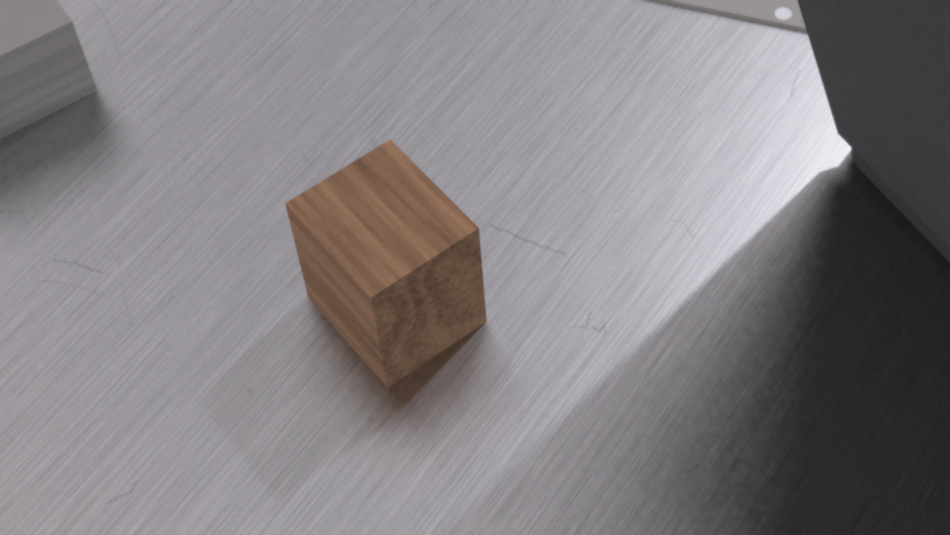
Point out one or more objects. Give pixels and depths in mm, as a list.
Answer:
- block [389,261]: 377 mm

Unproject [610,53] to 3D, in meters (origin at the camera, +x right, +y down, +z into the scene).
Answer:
(0.041, -0.064, 0.470)

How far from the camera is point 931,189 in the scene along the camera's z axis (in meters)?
0.39

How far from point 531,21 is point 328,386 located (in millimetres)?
141

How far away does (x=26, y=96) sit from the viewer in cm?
45.8

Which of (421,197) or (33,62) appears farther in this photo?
(33,62)

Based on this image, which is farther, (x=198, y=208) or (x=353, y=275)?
(x=198, y=208)

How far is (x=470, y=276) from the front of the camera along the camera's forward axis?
39.5 cm

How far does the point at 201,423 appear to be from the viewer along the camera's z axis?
401 mm

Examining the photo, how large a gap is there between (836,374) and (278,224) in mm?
158

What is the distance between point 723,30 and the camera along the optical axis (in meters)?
0.47

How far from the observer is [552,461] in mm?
389

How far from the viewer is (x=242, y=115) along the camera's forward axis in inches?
18.22

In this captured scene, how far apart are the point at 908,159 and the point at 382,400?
146 millimetres

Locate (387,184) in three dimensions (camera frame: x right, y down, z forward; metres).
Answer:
(-0.022, -0.021, 0.391)

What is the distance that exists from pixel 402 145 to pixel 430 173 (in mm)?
14

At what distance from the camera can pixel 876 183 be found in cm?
43.0

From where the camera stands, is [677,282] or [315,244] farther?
[677,282]
